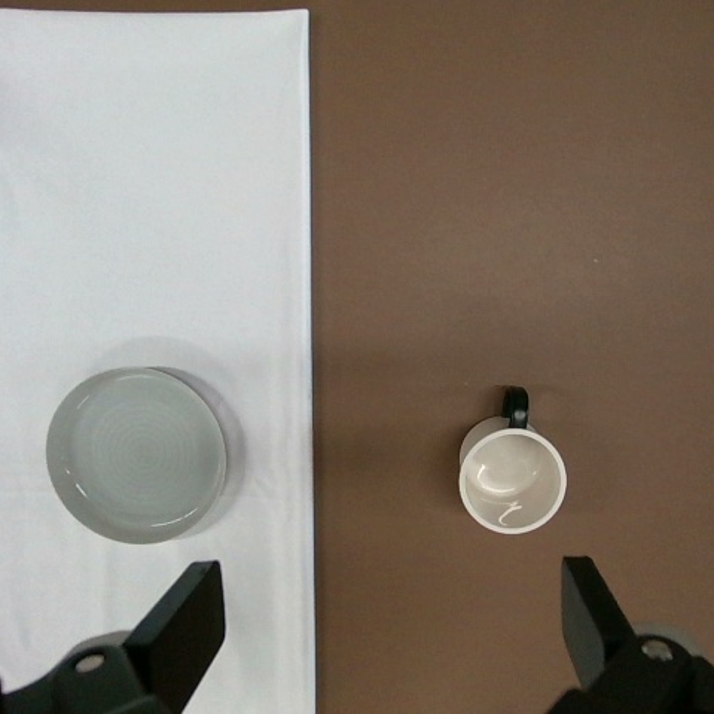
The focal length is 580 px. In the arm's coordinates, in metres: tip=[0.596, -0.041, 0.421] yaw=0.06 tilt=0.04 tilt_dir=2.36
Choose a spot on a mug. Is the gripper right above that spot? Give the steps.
Mug: pixel (513, 479)
Going straight down, the gripper lands at: (428, 383)
Gap right in the image ~ 0.087 m
Gap up in the image ~ -0.099 m
Image right, in the arm's axes = (cos(yaw), sin(yaw)) = (cos(0.06), sin(0.06)) = (0.998, 0.060)
Image up, in the arm's axes = (-sin(yaw), cos(yaw)) = (-0.060, 0.998)
Move = gap right * image right + gap up * image up = 0.087 * (0.998, 0.060) + (-0.099) * (-0.060, 0.998) = (0.093, -0.094) m
Target = tip + move = (0.596, -0.041) + (0.093, -0.094) = (0.689, -0.135) m
Length of the move = sqrt(0.093**2 + (-0.094)**2) = 0.132 m
Lined up (within 0.02 m)? 0.132 >= 0.02, so no
